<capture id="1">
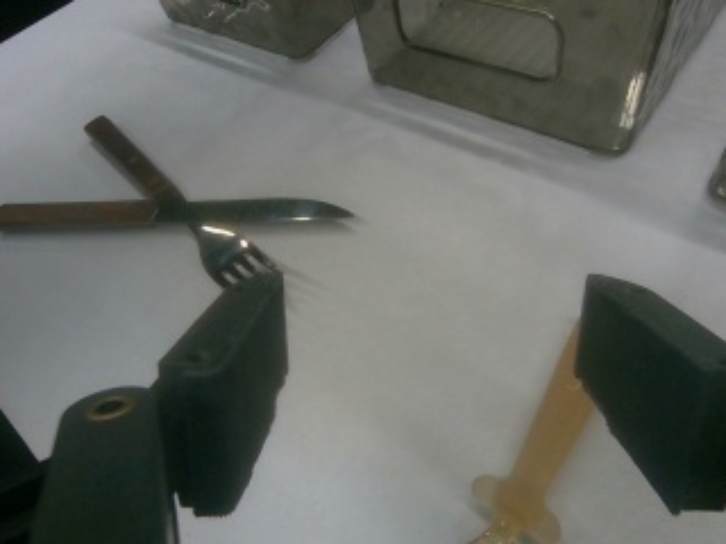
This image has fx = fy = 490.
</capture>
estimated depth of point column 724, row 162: 18 centimetres.
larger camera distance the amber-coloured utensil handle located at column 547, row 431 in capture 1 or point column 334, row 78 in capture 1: Point column 334, row 78 in capture 1.
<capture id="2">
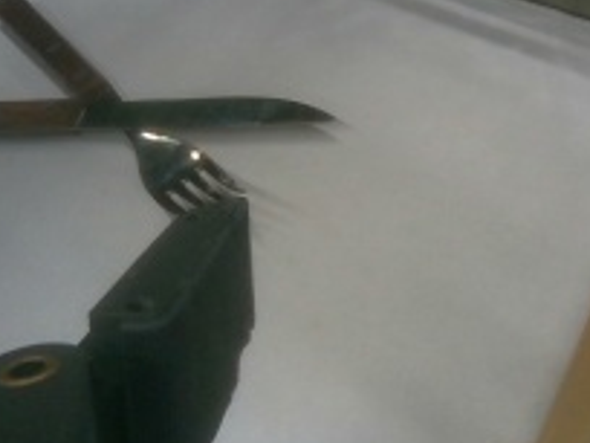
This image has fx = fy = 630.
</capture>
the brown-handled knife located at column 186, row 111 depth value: 25 centimetres.
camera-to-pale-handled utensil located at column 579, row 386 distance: 15 centimetres.
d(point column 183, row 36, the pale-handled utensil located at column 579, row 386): 22 centimetres.
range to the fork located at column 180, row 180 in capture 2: 23 centimetres.
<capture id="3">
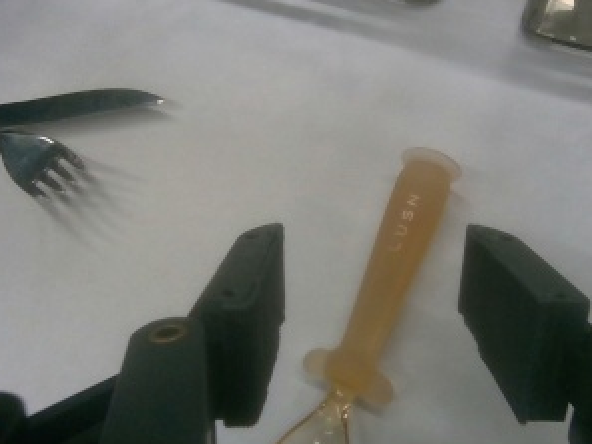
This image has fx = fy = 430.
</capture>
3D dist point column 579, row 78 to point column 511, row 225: 7 centimetres.
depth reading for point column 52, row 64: 22 centimetres.
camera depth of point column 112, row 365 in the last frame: 15 centimetres.
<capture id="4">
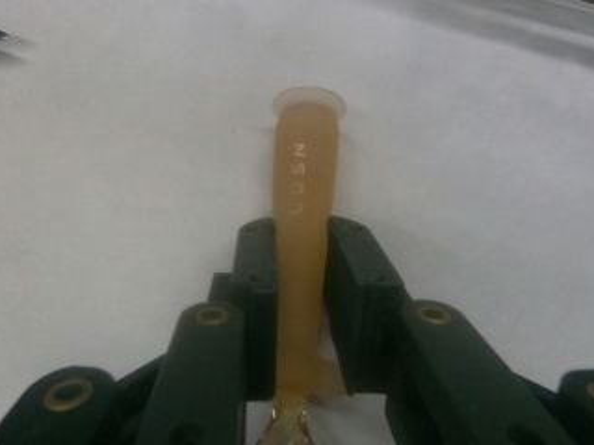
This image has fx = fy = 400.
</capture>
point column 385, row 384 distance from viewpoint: 7 centimetres.
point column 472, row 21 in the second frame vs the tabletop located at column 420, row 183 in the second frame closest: The tabletop located at column 420, row 183 in the second frame.
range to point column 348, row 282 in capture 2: 19 centimetres.
